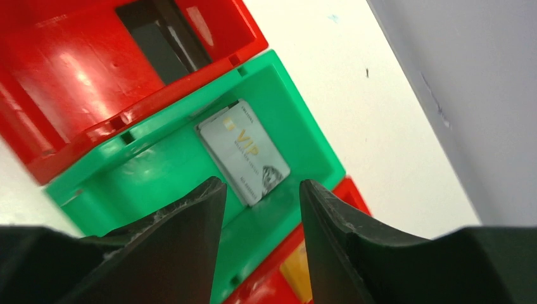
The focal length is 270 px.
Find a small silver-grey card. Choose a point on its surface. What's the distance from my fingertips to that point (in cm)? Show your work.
Where the fingertips would meet: pixel (261, 184), depth ≈ 14.9 cm
Small silver-grey card: pixel (232, 131), depth ≈ 25.3 cm
Forward = object depth - fingertip depth = 25.3 - 14.9 = 10.4 cm
Right of the fingertips ≈ -2.9 cm
Down from the fingertips ≈ -3.6 cm
Straight-line distance = √(forward² + right² + down²) = √(10.4² + (-2.9)² + (-3.6)²) = 11.4 cm
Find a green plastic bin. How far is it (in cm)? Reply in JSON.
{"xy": [142, 169], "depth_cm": 22.7}
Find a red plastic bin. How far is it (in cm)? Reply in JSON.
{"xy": [83, 87], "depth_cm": 21.6}
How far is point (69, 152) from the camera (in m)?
0.160
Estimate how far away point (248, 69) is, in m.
0.201
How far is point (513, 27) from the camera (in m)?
0.321
